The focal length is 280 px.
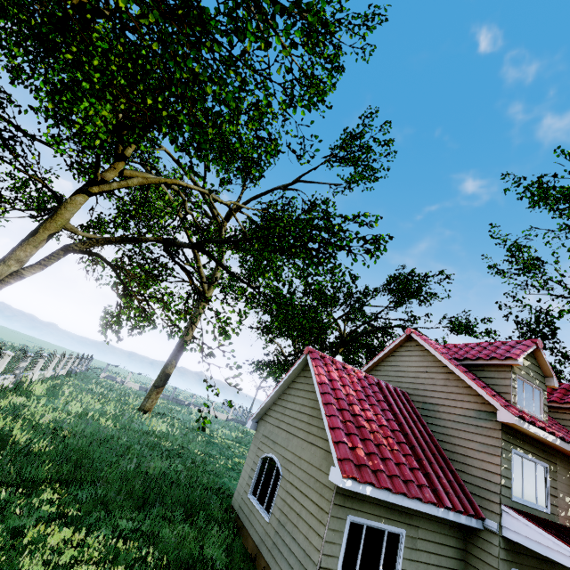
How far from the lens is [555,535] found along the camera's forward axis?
23.6 feet

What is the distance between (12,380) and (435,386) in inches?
915

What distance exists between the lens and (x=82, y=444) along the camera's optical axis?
11.5m

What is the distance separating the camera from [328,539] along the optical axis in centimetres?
673

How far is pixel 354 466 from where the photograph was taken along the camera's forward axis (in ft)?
23.7

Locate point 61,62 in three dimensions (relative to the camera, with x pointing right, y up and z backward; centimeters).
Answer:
(-593, 591, -757)

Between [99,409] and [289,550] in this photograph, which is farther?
[99,409]

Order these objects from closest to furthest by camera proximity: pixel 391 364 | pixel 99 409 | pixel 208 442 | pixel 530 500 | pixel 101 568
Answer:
pixel 101 568, pixel 530 500, pixel 391 364, pixel 99 409, pixel 208 442

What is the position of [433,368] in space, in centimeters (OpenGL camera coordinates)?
(627, -352, -1205)

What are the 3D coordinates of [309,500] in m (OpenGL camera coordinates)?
(0.66, -5.83, -7.72)

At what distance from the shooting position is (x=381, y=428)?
30.3 feet

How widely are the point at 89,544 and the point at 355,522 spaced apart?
20.2 feet

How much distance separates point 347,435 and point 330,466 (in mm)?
902

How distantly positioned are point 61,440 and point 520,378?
57.4 feet

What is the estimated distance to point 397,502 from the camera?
23.7 feet

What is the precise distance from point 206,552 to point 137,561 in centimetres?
213

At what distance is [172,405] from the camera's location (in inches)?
1556

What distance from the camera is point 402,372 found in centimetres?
1336

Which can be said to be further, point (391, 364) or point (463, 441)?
point (391, 364)

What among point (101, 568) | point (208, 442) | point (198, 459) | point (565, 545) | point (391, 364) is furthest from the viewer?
point (208, 442)

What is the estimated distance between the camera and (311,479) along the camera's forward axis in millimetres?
8016

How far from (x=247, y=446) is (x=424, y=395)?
2263cm
